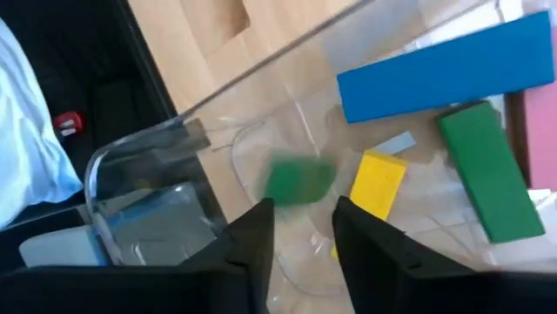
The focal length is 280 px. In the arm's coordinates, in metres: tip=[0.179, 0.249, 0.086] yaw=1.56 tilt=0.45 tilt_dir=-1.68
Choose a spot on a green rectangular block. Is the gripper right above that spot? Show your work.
Green rectangular block: at (473, 133)
Spot straight below the gripper: (355, 148)
Offset right in the picture ≈ 0.062 m
Offset up in the picture ≈ 0.020 m
Picture right, in the arm's axes = (cos(yaw), sin(yaw)) = (cos(1.56), sin(1.56)) = (0.011, 1.000)
Picture up, in the arm's axes = (-sin(yaw), cos(yaw)) = (-1.000, 0.011)
Move = offset right · picture right + offset up · picture up = 0.062 · (0.011, 1.000) + 0.020 · (-1.000, 0.011) = (-0.019, 0.062) m
New position = tip + move = (0.179, 0.249) + (-0.019, 0.062) = (0.160, 0.311) m
Length of the move = √((-0.019)² + 0.062²) = 0.065 m
Lined up (within 0.02 m)? 0.065 ≥ 0.02, so no
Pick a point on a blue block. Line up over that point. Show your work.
Blue block: at (496, 61)
Spot straight below the gripper: (355, 148)
Offset right in the picture ≈ 0.063 m
Offset up in the picture ≈ 0.055 m
Picture right, in the arm's axes = (cos(yaw), sin(yaw)) = (cos(1.56), sin(1.56)) = (0.011, 1.000)
Picture up, in the arm's axes = (-sin(yaw), cos(yaw)) = (-1.000, 0.011)
Move = offset right · picture right + offset up · picture up = 0.063 · (0.011, 1.000) + 0.055 · (-1.000, 0.011) = (-0.054, 0.064) m
New position = tip + move = (0.179, 0.249) + (-0.054, 0.064) = (0.125, 0.313) m
Length of the move = √((-0.054)² + 0.064²) = 0.084 m
Lined up to begin with (within 0.02 m)? 0.084 ≥ 0.02, so no
